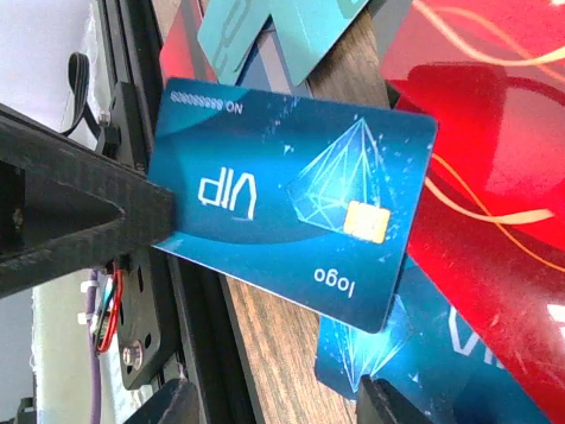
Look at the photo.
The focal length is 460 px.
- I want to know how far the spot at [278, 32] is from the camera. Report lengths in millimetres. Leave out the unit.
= 164
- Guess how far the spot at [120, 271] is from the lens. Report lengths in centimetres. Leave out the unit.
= 26.9
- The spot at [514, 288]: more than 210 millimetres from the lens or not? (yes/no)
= no
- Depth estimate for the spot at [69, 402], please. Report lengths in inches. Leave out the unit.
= 16.7
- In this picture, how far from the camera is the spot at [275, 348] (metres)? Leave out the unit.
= 0.154
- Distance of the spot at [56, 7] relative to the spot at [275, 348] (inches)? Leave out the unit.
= 18.7
